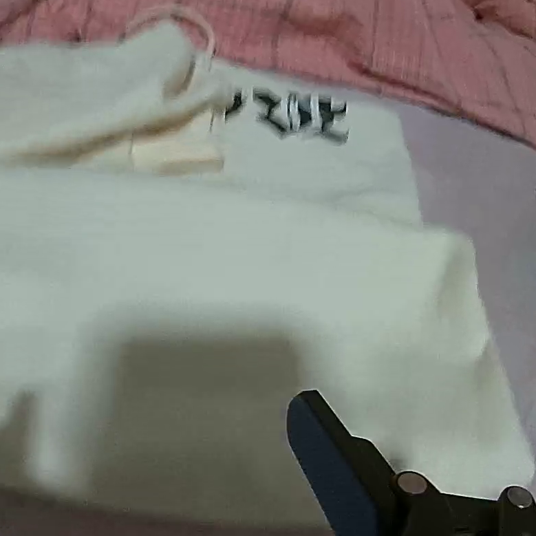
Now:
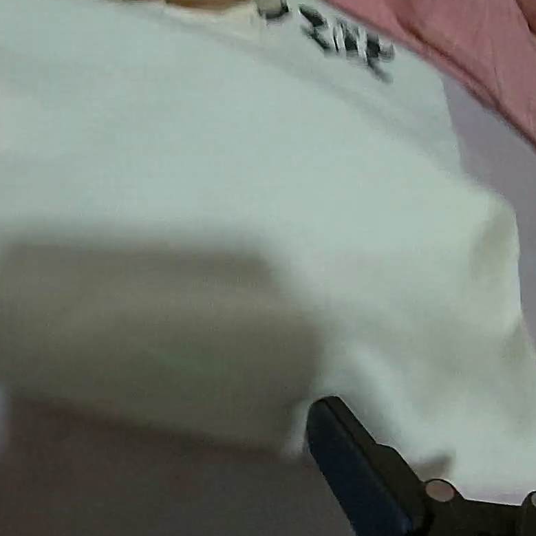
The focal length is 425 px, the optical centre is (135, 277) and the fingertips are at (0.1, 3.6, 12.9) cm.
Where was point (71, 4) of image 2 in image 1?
[55, 179]
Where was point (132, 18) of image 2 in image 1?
[104, 180]
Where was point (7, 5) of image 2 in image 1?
[4, 191]
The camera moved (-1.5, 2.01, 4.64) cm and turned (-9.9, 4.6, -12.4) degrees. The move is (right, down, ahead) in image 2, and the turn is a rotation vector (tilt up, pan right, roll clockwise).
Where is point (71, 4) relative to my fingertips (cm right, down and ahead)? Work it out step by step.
Same point in image 1: (55, 179)
Lens distortion: too large to triangulate
Estimated depth ~ 14.8 cm
Right of the camera ~ -2.6 cm
Down from the camera ~ -11.3 cm
Offset = (right, down, depth) - fingertips = (-2.6, -11.3, 14.8) - (0.1, 3.6, 12.9) = (-2.7, -14.9, 1.9) cm
Between the fingers? no
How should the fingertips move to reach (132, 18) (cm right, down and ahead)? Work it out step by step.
Same point in image 1: (104, 180)
Lens distortion: too large to triangulate
Estimated depth ~ 15.1 cm
Right of the camera ~ -0.1 cm
Down from the camera ~ -10.7 cm
Offset = (right, down, depth) - fingertips = (-0.1, -10.7, 15.1) - (0.1, 3.6, 12.9) = (-0.2, -14.3, 2.2) cm
Between the fingers? no
